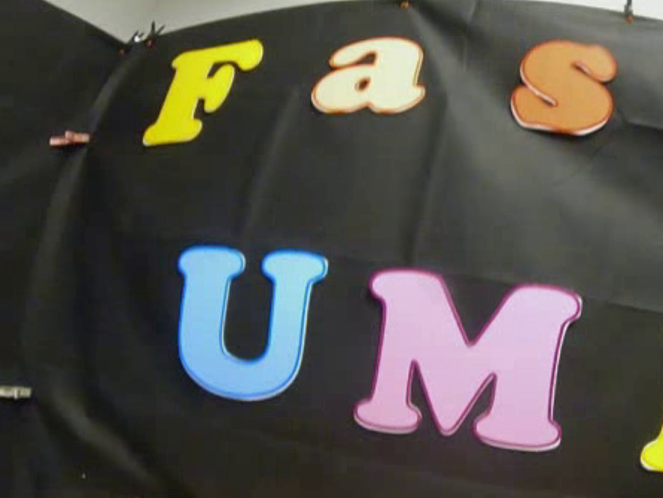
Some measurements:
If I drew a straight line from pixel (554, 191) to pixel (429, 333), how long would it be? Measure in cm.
~34.3 cm

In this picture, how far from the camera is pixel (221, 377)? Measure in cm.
Roughly 91.3 cm from the viewpoint.

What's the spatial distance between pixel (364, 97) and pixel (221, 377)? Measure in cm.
Just about 67.3 cm.

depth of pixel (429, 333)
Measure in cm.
It's 77.1 cm away.

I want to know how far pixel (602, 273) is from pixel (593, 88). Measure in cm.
Roughly 40.6 cm in a straight line.

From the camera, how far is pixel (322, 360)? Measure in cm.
Close to 83.8 cm.

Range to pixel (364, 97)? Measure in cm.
Pixel (364, 97) sits about 93.4 cm away.

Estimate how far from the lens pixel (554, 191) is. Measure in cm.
I'd say 74.7 cm.

